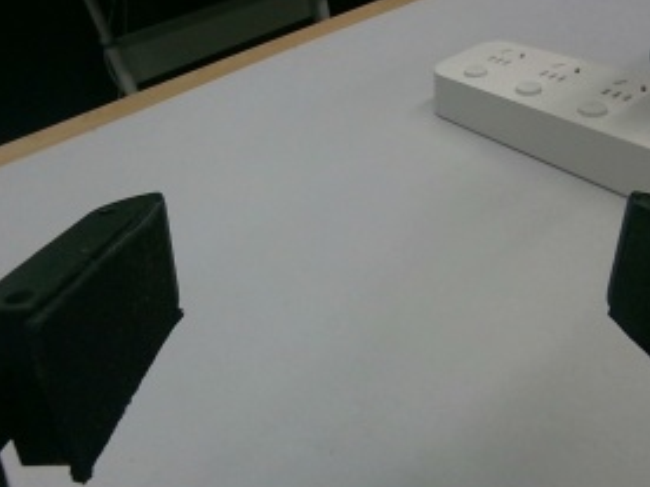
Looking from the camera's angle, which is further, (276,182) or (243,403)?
(276,182)

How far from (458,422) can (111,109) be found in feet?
1.417

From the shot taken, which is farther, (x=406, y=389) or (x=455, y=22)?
(x=455, y=22)

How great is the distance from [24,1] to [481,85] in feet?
5.479

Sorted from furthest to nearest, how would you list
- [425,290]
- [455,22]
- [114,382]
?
[455,22] → [425,290] → [114,382]

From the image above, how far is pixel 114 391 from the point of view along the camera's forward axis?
0.081 metres

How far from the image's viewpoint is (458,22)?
0.492m

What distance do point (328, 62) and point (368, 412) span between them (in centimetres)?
36.3

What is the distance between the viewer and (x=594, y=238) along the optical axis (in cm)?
23.6

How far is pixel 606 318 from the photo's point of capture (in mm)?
200

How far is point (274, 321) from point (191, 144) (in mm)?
203

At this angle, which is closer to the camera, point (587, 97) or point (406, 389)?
point (406, 389)

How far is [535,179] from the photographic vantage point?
0.914ft

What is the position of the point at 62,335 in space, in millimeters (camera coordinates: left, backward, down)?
(35, -70, 12)

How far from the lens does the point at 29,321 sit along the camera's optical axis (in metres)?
0.065

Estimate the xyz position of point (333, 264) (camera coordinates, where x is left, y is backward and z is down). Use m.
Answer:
(-0.005, -0.257, 0.011)

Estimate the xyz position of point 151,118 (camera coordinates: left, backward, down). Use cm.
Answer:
(14.6, -44.0, -10.6)

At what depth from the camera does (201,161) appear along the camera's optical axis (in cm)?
36.6

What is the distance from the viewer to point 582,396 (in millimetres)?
177

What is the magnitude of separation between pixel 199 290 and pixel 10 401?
0.637 ft

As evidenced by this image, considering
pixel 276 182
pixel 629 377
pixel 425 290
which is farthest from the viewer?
pixel 276 182

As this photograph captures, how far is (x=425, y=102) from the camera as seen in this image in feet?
1.234

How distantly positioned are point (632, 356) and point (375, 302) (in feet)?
0.345
